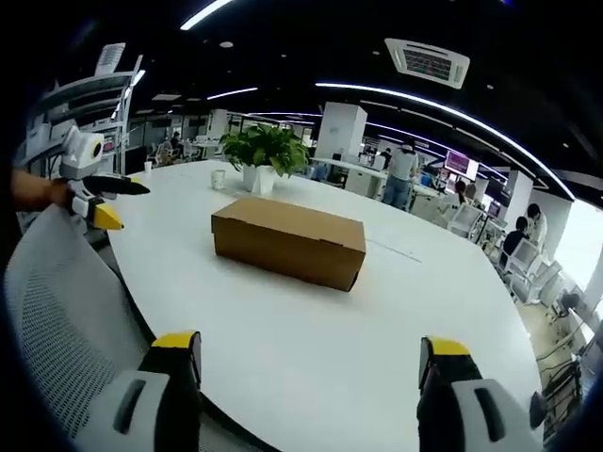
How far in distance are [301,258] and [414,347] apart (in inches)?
9.86

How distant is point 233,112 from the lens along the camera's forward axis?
5.27 meters

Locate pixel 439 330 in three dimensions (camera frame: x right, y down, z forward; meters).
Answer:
(0.245, 0.165, 0.294)

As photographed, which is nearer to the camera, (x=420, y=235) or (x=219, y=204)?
(x=219, y=204)

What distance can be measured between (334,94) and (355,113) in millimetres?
785

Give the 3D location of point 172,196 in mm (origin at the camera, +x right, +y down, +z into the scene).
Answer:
(-564, -198, 657)

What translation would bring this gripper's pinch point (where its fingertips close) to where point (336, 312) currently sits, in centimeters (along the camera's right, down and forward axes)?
(3.3, 5.7, 18.8)

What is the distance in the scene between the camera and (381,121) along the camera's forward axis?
16.988 feet

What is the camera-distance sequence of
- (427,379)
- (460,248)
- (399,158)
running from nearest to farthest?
(427,379) < (460,248) < (399,158)

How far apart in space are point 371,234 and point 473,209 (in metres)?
2.44

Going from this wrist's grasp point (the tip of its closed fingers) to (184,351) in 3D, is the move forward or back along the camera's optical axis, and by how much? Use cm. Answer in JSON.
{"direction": "back", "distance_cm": 5.3}

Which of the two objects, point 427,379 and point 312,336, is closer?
point 427,379

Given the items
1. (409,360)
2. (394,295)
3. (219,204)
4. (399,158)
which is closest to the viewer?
(409,360)

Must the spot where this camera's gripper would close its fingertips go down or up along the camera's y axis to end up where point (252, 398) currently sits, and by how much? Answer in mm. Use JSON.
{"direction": "down", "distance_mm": 117}

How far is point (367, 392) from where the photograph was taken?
0.627 ft

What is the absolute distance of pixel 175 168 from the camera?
1.22 meters

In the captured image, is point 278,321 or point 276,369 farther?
point 278,321

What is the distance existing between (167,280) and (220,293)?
114mm

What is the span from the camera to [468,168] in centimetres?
230.7

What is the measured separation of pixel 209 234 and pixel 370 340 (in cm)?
43.3

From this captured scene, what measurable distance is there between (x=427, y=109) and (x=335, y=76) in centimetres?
242.5

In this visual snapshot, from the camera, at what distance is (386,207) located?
1.04 meters

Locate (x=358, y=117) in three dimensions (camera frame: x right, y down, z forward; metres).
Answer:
(1.335, -3.543, 4.591)

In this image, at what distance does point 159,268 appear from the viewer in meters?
0.31

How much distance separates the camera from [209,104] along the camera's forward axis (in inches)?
194.80

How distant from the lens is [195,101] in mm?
4577

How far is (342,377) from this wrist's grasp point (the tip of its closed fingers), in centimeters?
14.3
